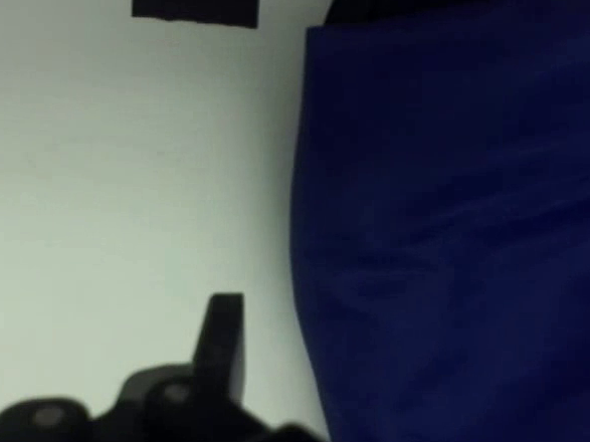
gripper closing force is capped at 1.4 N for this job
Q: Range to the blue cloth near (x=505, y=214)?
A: approx. 10.2 in
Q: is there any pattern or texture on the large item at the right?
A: it's a plain dark blue with some faint creases running across it.
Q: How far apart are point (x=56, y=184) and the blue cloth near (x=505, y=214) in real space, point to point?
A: approx. 6.9 in
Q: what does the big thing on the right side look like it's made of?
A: fabric, or something like it
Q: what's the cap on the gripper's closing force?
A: 1.4 N
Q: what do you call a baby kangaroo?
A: a joey
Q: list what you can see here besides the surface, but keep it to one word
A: cloth
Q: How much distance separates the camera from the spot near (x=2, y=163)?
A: approx. 11.6 in
